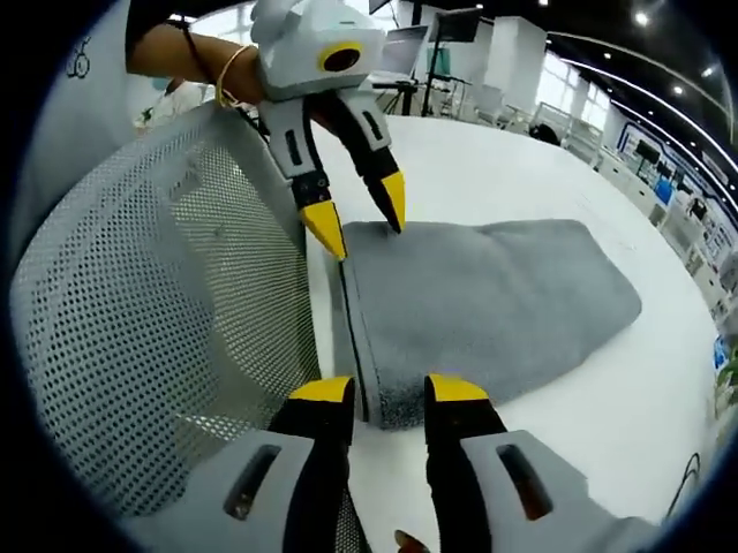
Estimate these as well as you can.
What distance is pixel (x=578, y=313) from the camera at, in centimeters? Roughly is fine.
18 centimeters
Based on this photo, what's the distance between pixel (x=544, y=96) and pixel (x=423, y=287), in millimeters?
6051 millimeters
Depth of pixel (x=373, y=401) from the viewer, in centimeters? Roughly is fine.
12 centimeters
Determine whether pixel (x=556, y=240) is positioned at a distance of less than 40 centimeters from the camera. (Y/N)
Y
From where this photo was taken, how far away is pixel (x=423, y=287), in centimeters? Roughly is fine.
18 centimeters
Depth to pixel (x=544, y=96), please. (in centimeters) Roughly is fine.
339 centimeters
